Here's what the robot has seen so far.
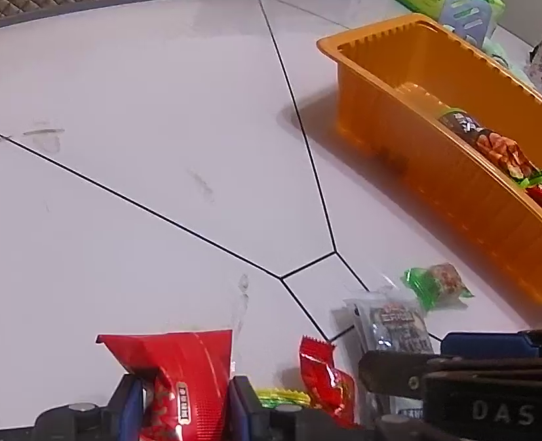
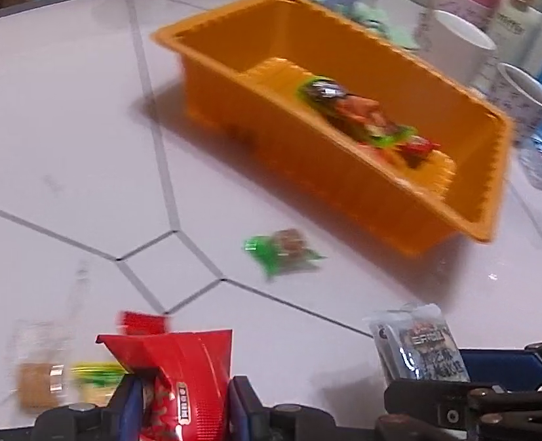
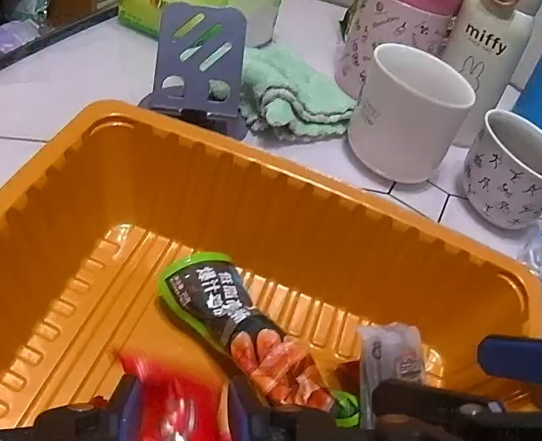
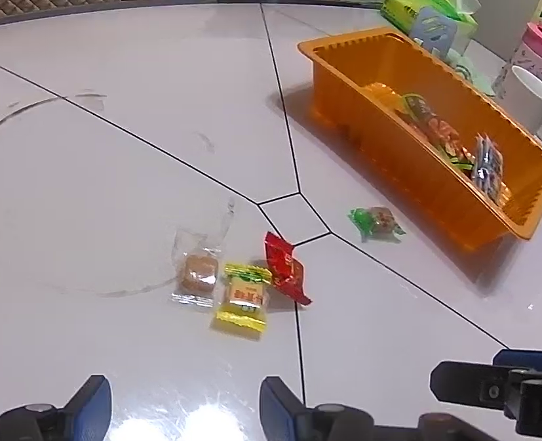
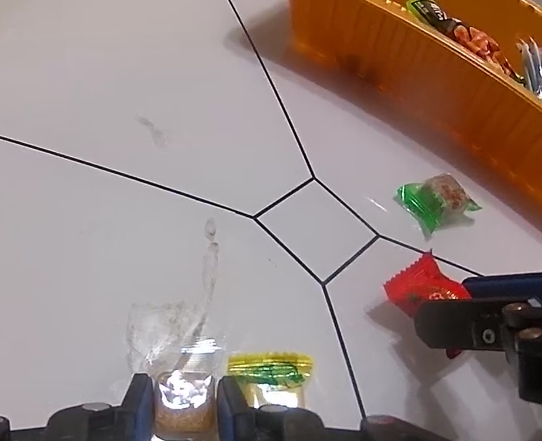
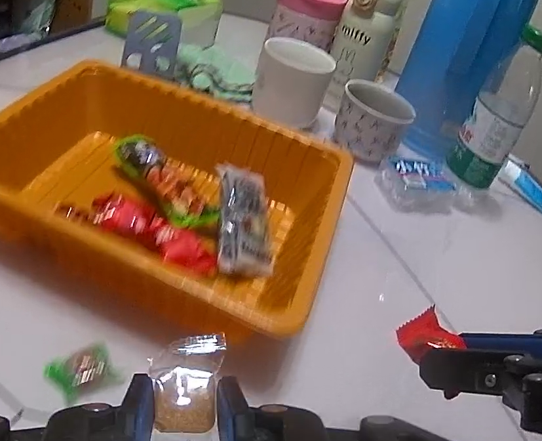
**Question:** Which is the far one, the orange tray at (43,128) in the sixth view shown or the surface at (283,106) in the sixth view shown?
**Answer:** surface at (283,106) in the sixth view shown

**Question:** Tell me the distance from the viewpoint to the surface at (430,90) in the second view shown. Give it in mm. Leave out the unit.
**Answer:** 450

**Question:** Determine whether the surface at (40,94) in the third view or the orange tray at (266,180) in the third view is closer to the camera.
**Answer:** orange tray at (266,180) in the third view

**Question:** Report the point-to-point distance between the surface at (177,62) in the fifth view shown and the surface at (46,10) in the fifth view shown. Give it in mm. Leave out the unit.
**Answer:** 120

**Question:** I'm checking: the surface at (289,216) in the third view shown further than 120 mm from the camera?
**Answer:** Yes.

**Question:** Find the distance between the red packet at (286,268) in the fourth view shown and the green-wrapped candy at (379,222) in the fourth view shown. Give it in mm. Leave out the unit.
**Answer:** 111

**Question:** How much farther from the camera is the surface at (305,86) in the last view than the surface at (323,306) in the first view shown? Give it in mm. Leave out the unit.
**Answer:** 250

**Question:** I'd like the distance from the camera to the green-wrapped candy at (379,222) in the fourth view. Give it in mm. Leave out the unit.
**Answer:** 396

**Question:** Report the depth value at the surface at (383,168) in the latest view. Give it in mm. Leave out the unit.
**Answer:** 525

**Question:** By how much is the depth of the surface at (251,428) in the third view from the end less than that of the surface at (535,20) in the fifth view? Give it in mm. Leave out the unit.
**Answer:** 101

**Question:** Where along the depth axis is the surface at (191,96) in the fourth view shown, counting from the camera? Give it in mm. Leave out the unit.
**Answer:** 458

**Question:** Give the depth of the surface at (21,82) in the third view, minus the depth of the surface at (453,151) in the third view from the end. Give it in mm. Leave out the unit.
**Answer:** -112

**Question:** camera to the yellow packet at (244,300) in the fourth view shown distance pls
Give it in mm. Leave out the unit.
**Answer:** 306

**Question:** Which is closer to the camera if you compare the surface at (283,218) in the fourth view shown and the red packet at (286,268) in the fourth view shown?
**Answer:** red packet at (286,268) in the fourth view shown

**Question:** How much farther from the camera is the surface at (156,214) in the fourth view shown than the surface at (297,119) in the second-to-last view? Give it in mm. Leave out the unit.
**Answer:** 66

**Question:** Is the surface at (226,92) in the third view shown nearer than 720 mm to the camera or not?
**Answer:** Yes.

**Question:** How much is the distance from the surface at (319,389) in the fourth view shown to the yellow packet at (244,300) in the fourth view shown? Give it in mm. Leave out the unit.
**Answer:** 75

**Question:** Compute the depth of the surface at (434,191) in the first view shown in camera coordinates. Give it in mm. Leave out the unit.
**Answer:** 346

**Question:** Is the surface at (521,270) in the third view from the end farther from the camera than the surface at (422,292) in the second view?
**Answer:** Yes.

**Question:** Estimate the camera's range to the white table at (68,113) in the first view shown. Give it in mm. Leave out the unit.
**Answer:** 318

